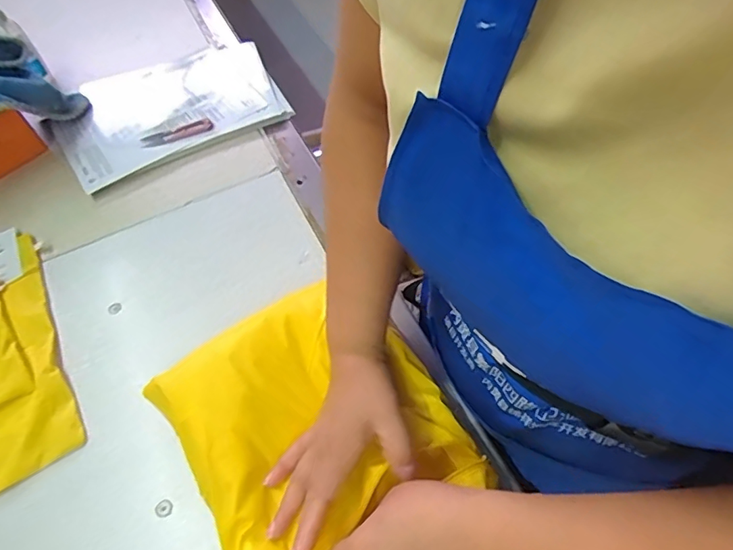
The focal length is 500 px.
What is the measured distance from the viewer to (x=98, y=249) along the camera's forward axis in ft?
2.04

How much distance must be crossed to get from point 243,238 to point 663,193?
20.31 inches

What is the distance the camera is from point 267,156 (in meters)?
0.71

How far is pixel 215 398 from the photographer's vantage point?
0.42 meters

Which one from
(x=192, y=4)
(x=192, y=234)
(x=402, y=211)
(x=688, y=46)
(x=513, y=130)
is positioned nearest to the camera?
(x=688, y=46)

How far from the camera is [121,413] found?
1.616 ft

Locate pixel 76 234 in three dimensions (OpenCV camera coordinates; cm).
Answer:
(-36.9, -5.1, 63.6)

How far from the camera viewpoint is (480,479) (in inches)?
14.53

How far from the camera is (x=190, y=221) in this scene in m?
0.64

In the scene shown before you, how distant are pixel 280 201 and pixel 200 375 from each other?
28.6 centimetres

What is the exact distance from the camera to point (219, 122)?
746 mm

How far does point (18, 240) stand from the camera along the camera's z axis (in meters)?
0.62

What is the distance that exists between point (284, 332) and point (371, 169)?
181mm

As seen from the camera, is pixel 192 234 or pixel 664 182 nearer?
pixel 664 182

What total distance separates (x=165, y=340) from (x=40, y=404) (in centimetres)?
13.1

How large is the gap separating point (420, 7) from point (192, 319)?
17.25 inches

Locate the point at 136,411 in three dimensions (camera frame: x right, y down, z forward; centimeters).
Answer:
(-23.0, 13.7, 49.4)

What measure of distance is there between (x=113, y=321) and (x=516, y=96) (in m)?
0.52

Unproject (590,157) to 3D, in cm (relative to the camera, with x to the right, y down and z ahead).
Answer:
(8.1, -4.3, 18.0)

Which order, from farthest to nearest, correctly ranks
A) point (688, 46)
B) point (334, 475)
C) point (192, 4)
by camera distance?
1. point (192, 4)
2. point (334, 475)
3. point (688, 46)

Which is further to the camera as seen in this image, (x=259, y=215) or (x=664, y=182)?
(x=259, y=215)

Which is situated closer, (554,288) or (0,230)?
(554,288)

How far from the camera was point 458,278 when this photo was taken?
254mm
